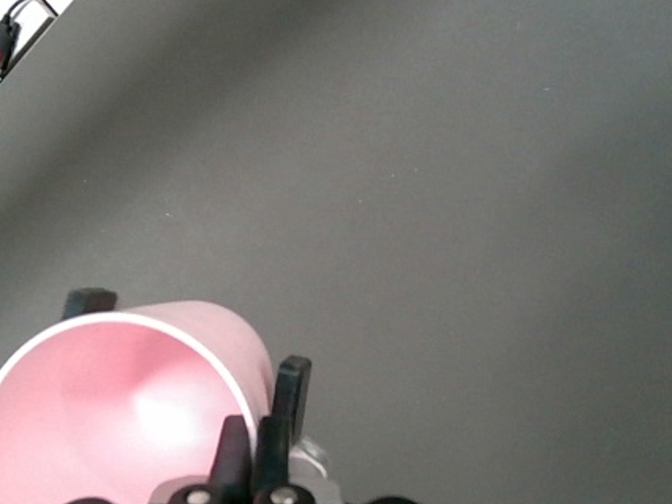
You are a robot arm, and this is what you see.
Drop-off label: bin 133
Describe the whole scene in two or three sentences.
A pink cup-like container with an open rim sits at the lower left, with the black fingers of a gripper around it. Most of the view is a plain grey surface with a few tiny light specks. A bright area with dark cable-like items shows in the top left corner.
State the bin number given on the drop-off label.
Bin 133
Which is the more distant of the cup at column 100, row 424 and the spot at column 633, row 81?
the spot at column 633, row 81
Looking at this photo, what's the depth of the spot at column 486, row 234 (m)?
0.623 m
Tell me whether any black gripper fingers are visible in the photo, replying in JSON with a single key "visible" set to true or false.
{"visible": true}
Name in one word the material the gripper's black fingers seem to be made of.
Plastic
